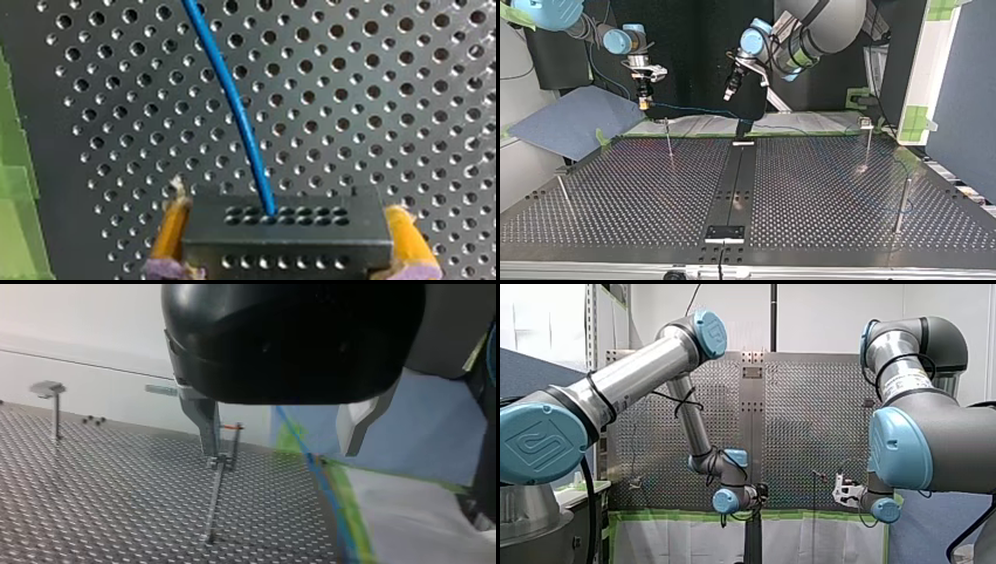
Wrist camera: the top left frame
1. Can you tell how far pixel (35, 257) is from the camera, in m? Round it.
0.43 m
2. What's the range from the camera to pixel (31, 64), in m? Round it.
0.37 m
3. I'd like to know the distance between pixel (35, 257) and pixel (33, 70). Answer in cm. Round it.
14 cm
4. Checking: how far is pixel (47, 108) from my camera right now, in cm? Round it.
38 cm
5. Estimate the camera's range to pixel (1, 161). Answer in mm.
400 mm
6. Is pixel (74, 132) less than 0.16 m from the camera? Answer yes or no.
no
